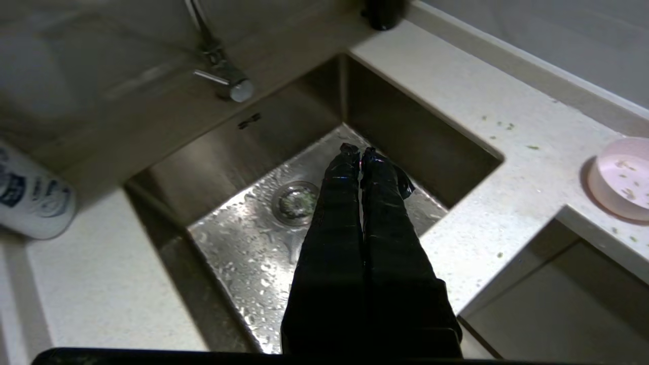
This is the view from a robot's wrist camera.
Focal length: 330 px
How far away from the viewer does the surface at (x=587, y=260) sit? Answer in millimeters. Around 478 millimeters.
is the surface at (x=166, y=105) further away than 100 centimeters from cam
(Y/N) N
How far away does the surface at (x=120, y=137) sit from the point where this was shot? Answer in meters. 0.62 meters.
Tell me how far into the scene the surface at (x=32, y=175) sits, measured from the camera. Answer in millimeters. Roughly 474 millimeters from the viewpoint.
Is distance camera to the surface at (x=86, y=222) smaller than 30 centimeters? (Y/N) N
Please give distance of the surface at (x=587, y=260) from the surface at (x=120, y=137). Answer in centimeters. Around 81 centimeters.
